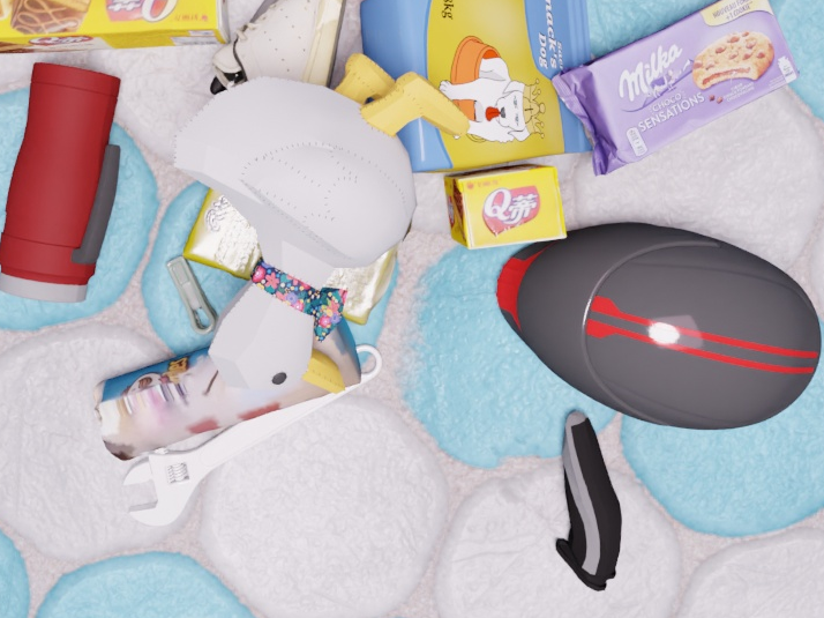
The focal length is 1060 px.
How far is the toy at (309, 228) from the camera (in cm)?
78.8
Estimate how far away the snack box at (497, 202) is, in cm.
91.2
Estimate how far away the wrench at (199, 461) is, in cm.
97.5
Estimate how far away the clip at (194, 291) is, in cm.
95.9
